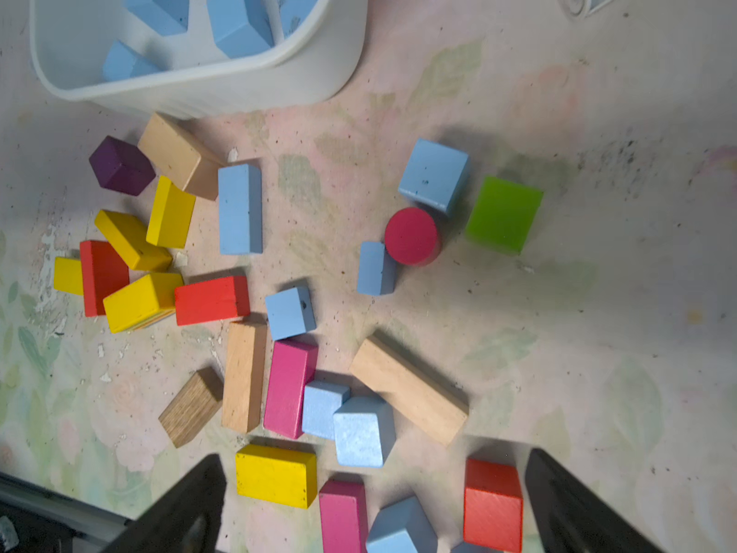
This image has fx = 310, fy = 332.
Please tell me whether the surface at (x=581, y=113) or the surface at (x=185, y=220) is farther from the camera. the surface at (x=185, y=220)
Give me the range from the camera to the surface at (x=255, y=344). 9 inches
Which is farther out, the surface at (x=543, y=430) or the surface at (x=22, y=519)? the surface at (x=22, y=519)
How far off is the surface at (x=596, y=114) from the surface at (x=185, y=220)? 12 inches
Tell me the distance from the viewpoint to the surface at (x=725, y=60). 6 inches
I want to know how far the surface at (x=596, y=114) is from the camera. 7 inches
